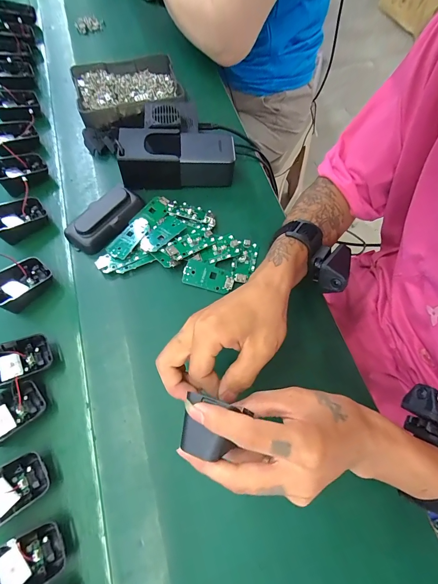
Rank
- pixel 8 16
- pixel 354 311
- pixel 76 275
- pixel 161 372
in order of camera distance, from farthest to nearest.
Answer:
1. pixel 8 16
2. pixel 354 311
3. pixel 76 275
4. pixel 161 372

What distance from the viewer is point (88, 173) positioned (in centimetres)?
43.9

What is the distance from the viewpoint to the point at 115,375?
12.82 inches

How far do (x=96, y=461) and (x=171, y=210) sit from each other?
1.011 feet

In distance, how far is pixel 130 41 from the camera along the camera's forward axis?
697 mm

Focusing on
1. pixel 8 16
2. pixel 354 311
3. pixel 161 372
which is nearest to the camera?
pixel 161 372

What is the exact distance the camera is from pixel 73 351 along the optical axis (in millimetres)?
350

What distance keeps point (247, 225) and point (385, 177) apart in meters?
0.170

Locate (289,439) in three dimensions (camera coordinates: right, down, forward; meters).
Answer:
(0.045, 0.095, 0.189)

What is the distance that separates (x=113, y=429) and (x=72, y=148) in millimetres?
417

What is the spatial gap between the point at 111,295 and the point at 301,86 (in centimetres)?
62.2

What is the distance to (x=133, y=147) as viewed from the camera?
0.385 metres

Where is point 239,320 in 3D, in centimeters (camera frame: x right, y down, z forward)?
(1.7, 2.3, 24.2)

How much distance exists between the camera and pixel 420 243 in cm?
29.9

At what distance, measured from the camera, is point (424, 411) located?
0.262 meters

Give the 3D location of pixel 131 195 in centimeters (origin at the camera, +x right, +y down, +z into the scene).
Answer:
(-11.8, -13.1, 40.0)

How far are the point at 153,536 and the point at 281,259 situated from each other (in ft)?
0.939

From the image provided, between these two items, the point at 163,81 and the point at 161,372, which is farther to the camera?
the point at 163,81

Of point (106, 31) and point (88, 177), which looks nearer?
point (88, 177)

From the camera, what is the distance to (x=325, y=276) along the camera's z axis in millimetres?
306

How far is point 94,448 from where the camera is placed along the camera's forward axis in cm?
30.3

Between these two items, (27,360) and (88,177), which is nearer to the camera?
(27,360)

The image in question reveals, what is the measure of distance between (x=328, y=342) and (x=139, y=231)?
0.275 m
